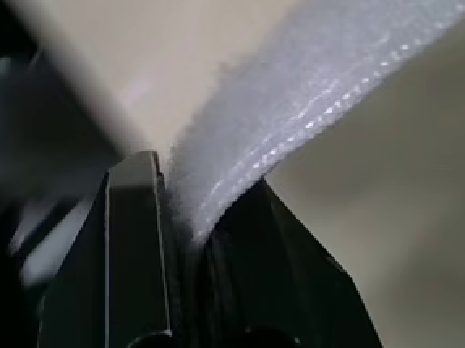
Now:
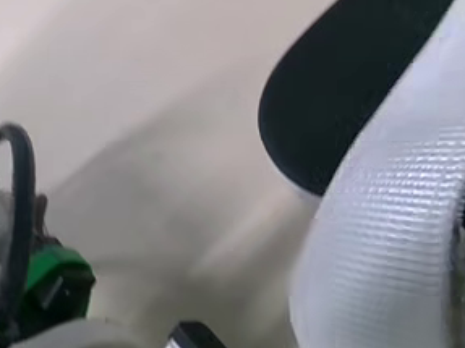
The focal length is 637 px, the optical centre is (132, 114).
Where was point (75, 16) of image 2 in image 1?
out of view
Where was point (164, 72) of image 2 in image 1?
out of view
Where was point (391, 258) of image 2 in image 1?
moved
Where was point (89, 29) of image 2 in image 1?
out of view
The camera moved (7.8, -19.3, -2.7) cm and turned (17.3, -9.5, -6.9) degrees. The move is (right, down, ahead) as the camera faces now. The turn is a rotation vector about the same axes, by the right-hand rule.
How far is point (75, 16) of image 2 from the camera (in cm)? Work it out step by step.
Same point in image 1: out of view, so can't triangulate
Depth ≈ 42.2 cm
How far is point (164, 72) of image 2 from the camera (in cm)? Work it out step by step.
Same point in image 1: out of view, so can't triangulate
Depth ≈ 32.2 cm
